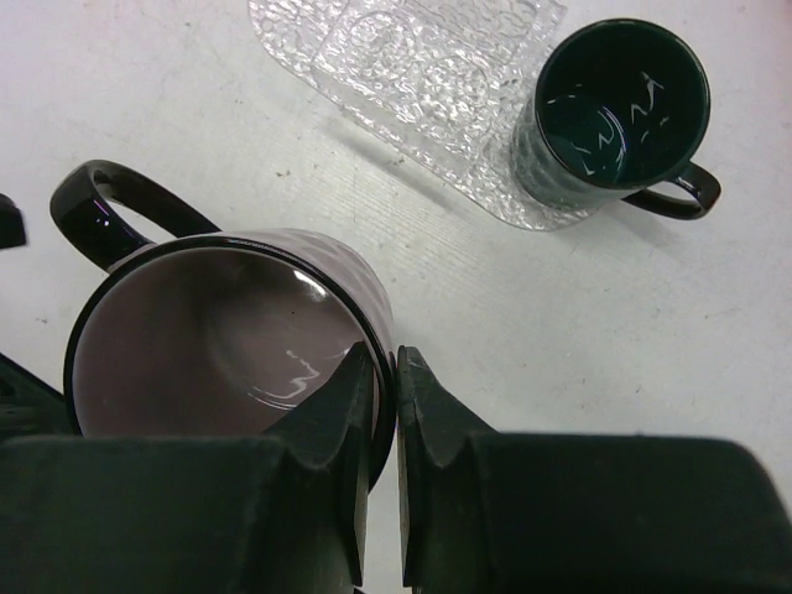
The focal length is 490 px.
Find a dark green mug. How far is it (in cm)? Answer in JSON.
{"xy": [611, 124], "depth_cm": 31.7}
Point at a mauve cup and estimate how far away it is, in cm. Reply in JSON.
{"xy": [213, 328], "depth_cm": 17.2}
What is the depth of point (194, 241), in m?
0.121
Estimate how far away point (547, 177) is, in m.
0.271
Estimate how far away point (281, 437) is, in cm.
7.8
